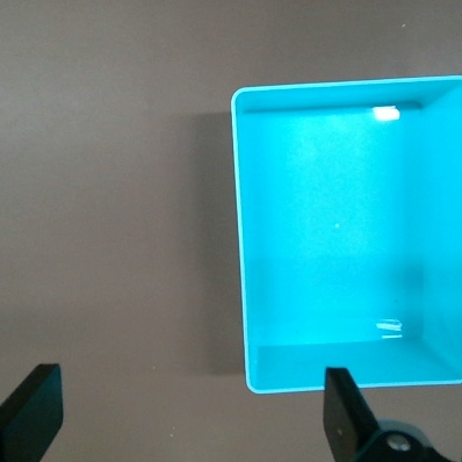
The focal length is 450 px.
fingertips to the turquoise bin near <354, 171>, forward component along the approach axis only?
38.7 centimeters along the approach axis.
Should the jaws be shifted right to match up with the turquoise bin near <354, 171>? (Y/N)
Y
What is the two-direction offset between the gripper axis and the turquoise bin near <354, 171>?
You'd move 16.9 centimeters right and 6.7 centimeters up.
